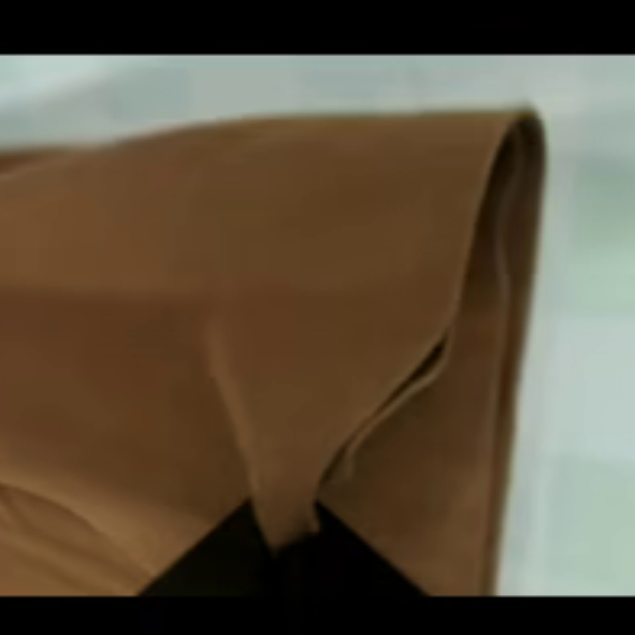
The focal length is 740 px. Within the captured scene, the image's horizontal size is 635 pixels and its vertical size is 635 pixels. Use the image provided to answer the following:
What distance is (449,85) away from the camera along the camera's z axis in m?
0.206

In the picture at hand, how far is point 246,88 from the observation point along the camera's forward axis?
235 mm

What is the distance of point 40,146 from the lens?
282 mm

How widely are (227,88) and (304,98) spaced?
28 mm

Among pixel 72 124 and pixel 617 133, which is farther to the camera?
pixel 72 124

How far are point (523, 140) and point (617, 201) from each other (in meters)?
0.028

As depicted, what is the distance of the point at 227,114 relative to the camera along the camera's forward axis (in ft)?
0.786

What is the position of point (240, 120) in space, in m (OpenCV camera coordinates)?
(-0.025, -0.062, 0.237)

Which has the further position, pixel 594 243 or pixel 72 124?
pixel 72 124

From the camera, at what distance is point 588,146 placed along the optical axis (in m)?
0.192

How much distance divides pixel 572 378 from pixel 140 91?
16.7 centimetres

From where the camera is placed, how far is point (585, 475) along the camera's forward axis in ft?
0.694

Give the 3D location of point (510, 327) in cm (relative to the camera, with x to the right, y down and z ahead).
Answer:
(5.4, 0.3, 21.2)

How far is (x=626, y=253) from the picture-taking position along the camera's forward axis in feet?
0.635

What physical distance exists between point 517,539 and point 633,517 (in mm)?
35

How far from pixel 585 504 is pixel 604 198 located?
0.281 ft

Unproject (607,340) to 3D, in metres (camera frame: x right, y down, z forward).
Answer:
(0.076, 0.006, 0.200)

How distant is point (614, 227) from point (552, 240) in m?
0.015

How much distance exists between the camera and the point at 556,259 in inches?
7.96

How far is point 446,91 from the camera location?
20.7 cm
